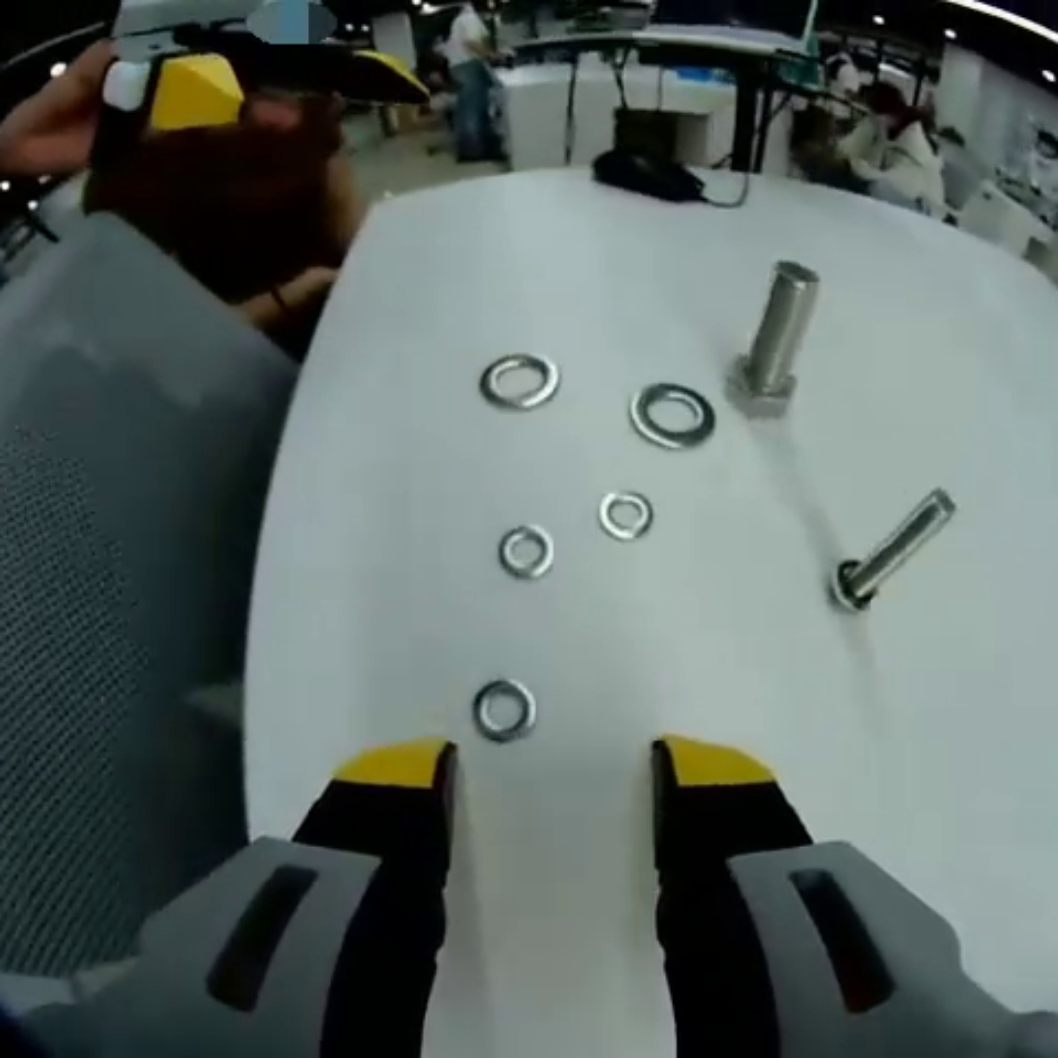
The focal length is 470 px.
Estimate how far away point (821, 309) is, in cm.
22.8
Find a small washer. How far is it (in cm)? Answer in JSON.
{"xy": [505, 688], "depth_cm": 13.8}
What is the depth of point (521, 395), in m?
0.20
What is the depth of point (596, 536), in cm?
16.2
